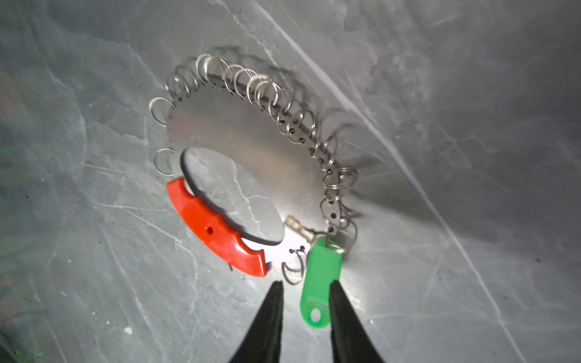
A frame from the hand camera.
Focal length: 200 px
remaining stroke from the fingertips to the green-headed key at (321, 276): 2.9 cm.
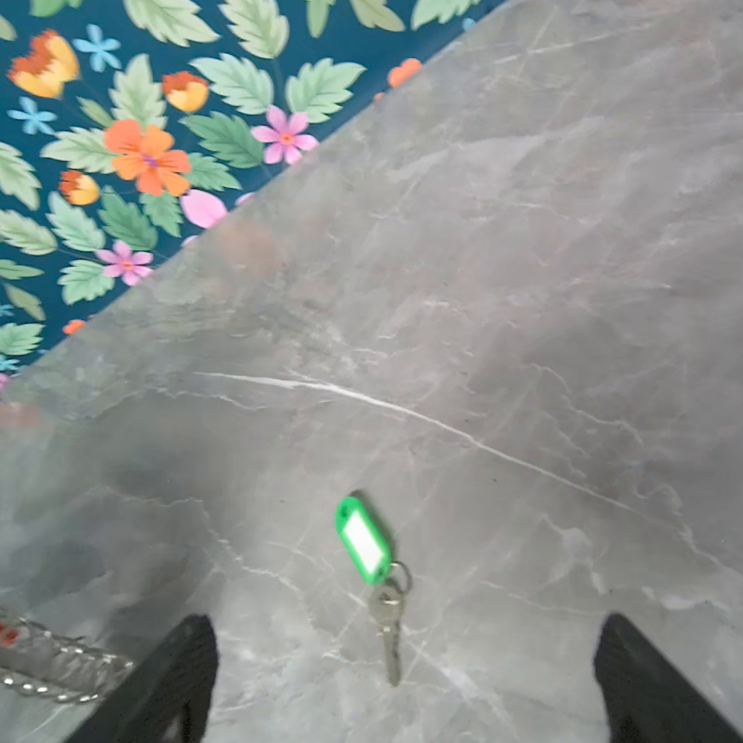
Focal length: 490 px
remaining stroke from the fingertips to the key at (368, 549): 12.4 cm.
